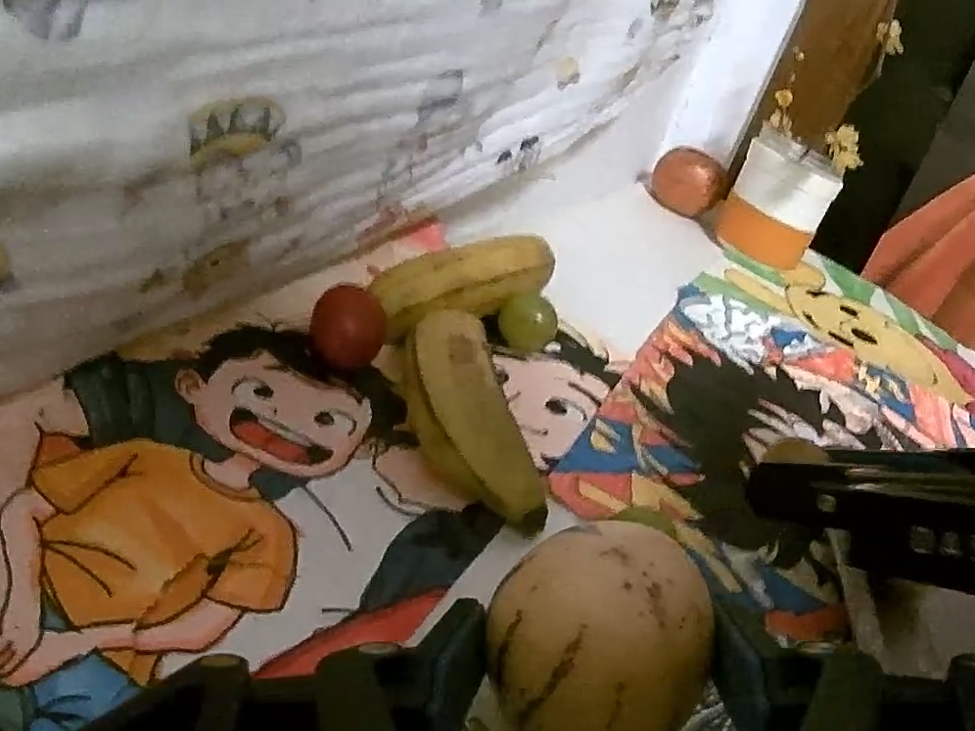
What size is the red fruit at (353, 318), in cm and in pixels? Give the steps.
Physical size ≈ 3.1 cm
Edge pixels: (324, 363), (371, 291)
Apparent size = sqrt((371 - 324)^2 + (363 - 291)^2) = 86 px
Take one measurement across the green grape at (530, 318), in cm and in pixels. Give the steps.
Physical size ≈ 2.7 cm
Edge pixels: (505, 345), (548, 301)
Apparent size = sqrt((548 - 505)^2 + (345 - 301)^2) = 62 px
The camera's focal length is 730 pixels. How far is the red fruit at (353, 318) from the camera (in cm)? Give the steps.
Depth = focal length * physical size / apparent size = 730 * 3.1 / 86 = 26.3 cm
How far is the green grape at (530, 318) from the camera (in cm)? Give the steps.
Depth = focal length * physical size / apparent size = 730 * 2.7 / 62 = 31.8 cm
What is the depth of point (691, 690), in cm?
13.6
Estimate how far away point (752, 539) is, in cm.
26.9
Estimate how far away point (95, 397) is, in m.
0.183
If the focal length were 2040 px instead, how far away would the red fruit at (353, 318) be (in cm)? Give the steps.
Depth = focal length * physical size / apparent size = 2040 * 3.1 / 86 = 73.5 cm
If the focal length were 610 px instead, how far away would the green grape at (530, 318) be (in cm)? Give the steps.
Depth = focal length * physical size / apparent size = 610 * 2.7 / 62 = 26.6 cm
